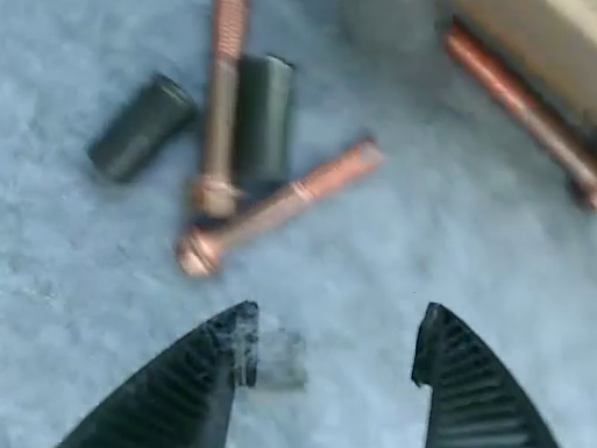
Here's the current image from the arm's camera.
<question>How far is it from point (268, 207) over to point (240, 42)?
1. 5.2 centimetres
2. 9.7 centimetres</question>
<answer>1. 5.2 centimetres</answer>
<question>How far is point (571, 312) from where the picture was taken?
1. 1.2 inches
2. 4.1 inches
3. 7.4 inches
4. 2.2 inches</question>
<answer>3. 7.4 inches</answer>
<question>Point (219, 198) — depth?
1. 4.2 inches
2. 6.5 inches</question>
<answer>2. 6.5 inches</answer>
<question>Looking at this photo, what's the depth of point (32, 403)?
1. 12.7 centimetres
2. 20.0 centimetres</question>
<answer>2. 20.0 centimetres</answer>
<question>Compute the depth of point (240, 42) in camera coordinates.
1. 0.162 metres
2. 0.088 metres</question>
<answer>1. 0.162 metres</answer>
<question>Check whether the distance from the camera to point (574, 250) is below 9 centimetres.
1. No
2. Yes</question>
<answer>1. No</answer>
